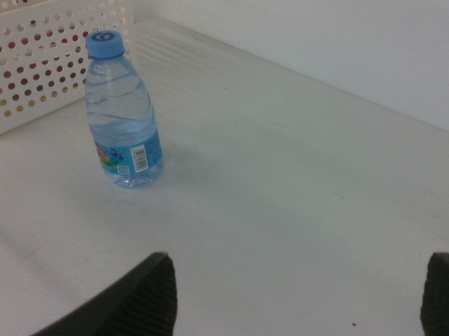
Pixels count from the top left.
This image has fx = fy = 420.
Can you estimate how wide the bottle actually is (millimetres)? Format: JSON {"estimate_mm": 60}
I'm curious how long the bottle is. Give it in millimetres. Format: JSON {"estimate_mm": 167}
